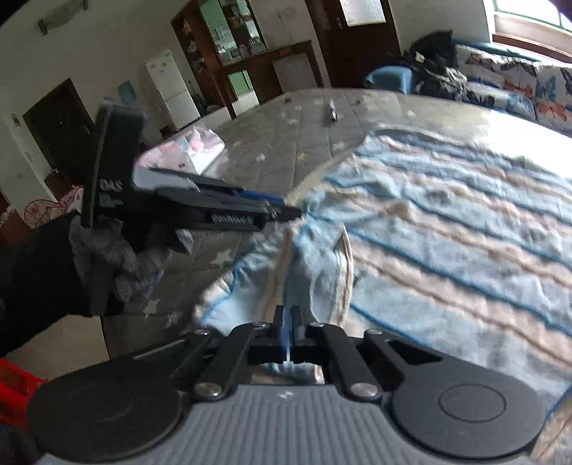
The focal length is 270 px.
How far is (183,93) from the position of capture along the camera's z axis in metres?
3.436

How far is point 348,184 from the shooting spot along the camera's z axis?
28.3cm

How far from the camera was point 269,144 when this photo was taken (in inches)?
17.51

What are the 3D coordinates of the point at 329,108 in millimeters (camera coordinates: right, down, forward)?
(90, -286, 491)

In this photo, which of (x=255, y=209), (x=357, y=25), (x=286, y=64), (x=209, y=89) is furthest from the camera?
(x=209, y=89)

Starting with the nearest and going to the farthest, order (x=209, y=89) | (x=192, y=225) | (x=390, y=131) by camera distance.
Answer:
(x=192, y=225), (x=390, y=131), (x=209, y=89)

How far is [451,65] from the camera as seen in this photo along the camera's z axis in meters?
1.129

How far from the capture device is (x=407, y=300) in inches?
6.78

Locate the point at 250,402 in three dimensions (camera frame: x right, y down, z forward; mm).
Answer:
(-7, 32, 48)

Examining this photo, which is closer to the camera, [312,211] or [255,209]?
[255,209]

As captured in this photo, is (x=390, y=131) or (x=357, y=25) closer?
(x=390, y=131)

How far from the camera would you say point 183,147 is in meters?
0.425

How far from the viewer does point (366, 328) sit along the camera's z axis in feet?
0.543

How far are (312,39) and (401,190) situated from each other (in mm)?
2607

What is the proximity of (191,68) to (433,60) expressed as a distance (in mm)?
3948

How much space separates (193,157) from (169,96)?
3.944m

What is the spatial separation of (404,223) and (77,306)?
1.002 ft

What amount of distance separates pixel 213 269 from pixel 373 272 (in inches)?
6.02

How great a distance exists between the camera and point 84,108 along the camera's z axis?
288.1 cm

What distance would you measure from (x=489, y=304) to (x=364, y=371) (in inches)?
5.89

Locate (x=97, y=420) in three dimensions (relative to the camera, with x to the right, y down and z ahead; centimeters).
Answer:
(-3.8, 3.5, 3.5)

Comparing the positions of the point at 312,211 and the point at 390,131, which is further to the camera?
the point at 390,131

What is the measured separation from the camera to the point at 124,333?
0.236 meters
